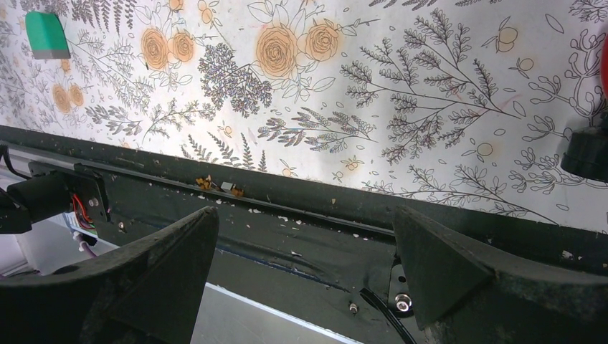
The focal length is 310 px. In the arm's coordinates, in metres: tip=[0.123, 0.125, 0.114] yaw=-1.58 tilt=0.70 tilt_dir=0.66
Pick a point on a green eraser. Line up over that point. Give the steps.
Green eraser: at (43, 25)
Spot straight below the gripper: (373, 154)
Error right in the image ≈ -0.394 m
Error up in the image ≈ 0.114 m
Image right, in the arm's axes = (cos(yaw), sin(yaw)) = (cos(-1.58), sin(-1.58)) = (-0.009, -1.000)
Image up, in the arm's axes = (-sin(yaw), cos(yaw)) = (1.000, -0.009)
Move = error right × image right + error up × image up = -0.394 × (-0.009, -1.000) + 0.114 × (1.000, -0.009) = (0.118, 0.393) m
Goal = tip + move = (0.123, 0.125) + (0.118, 0.393) = (0.241, 0.518) m
Distance to move = √(0.118² + 0.393²) = 0.410 m
Lined up before the move (within 0.02 m)? 0.410 ≥ 0.02, so no
